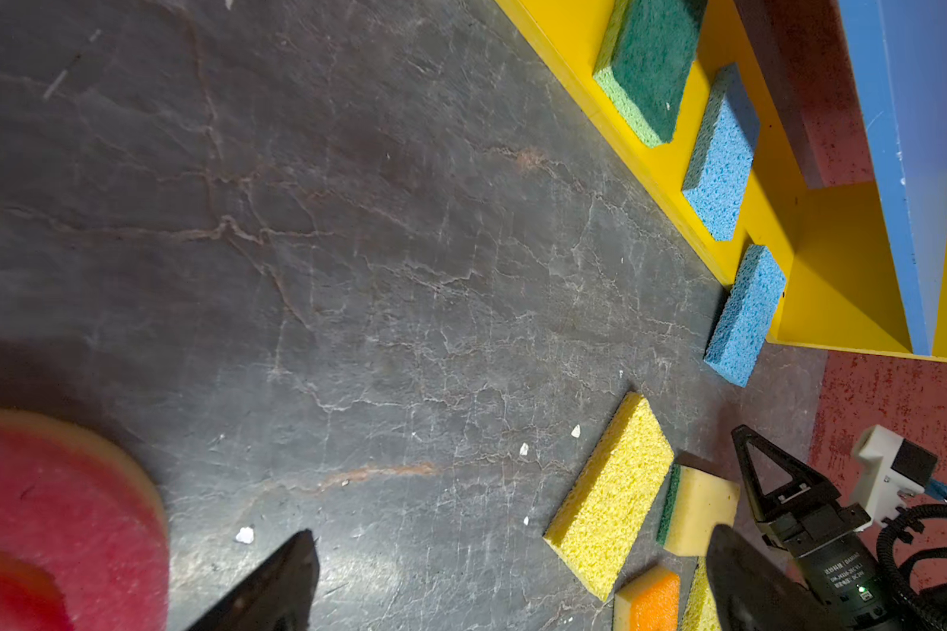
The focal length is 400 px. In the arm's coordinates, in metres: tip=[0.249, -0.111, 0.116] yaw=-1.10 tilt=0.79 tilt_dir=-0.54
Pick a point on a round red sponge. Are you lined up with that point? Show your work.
Round red sponge: pixel (56, 515)
Going straight down, the gripper lands at: (347, 430)
Error right in the image ~ -0.080 m
Error up in the image ~ 0.008 m, after correcting for the viewing angle (in raw pixels, the point is below the landing spot)
Image right, in the arm's axes = (cos(yaw), sin(yaw)) = (cos(-1.10), sin(-1.10)) = (0.454, -0.891)
Image up, in the arm's axes = (-sin(yaw), cos(yaw)) = (0.891, 0.454)
Move = error right * image right + error up * image up = -0.080 * (0.454, -0.891) + 0.008 * (0.891, 0.454) = (-0.029, 0.075) m
Target = tip + move = (0.249, -0.111) + (-0.029, 0.075) = (0.220, -0.036) m
Distance to move = sqrt((-0.029)**2 + 0.075**2) = 0.080 m
Lined up (within 0.02 m)? 0.080 >= 0.02, so no
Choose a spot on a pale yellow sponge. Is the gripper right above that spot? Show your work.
Pale yellow sponge: pixel (597, 520)
Going straight down, the gripper lands at: (347, 430)
Error right in the image ~ 0.158 m
Error up in the image ~ -0.091 m
Image right, in the arm's axes = (cos(yaw), sin(yaw)) = (cos(-1.10), sin(-1.10)) = (0.454, -0.891)
Image up, in the arm's axes = (-sin(yaw), cos(yaw)) = (0.891, 0.454)
Move = error right * image right + error up * image up = 0.158 * (0.454, -0.891) + (-0.091) * (0.891, 0.454) = (-0.009, -0.182) m
Target = tip + move = (0.249, -0.111) + (-0.009, -0.182) = (0.240, -0.293) m
Distance to move = sqrt((-0.009)**2 + (-0.182)**2) = 0.182 m
Lined up (within 0.02 m)? 0.182 >= 0.02, so no
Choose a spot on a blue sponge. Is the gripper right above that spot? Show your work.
Blue sponge: pixel (760, 283)
Going straight down, the gripper lands at: (347, 430)
Error right in the image ~ 0.397 m
Error up in the image ~ 0.062 m
Image right, in the arm's axes = (cos(yaw), sin(yaw)) = (cos(-1.10), sin(-1.10)) = (0.454, -0.891)
Image up, in the arm's axes = (-sin(yaw), cos(yaw)) = (0.891, 0.454)
Move = error right * image right + error up * image up = 0.397 * (0.454, -0.891) + 0.062 * (0.891, 0.454) = (0.235, -0.326) m
Target = tip + move = (0.249, -0.111) + (0.235, -0.326) = (0.484, -0.437) m
Distance to move = sqrt(0.235**2 + (-0.326)**2) = 0.402 m
Lined up (within 0.02 m)? 0.402 >= 0.02, so no
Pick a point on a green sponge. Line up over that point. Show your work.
Green sponge: pixel (645, 59)
Going straight down, the gripper lands at: (347, 430)
Error right in the image ~ 0.173 m
Error up in the image ~ 0.189 m
Image right, in the arm's axes = (cos(yaw), sin(yaw)) = (cos(-1.10), sin(-1.10)) = (0.454, -0.891)
Image up, in the arm's axes = (-sin(yaw), cos(yaw)) = (0.891, 0.454)
Move = error right * image right + error up * image up = 0.173 * (0.454, -0.891) + 0.189 * (0.891, 0.454) = (0.247, -0.068) m
Target = tip + move = (0.249, -0.111) + (0.247, -0.068) = (0.496, -0.179) m
Distance to move = sqrt(0.247**2 + (-0.068)**2) = 0.256 m
Lined up already (within 0.02 m)? 0.256 >= 0.02, so no
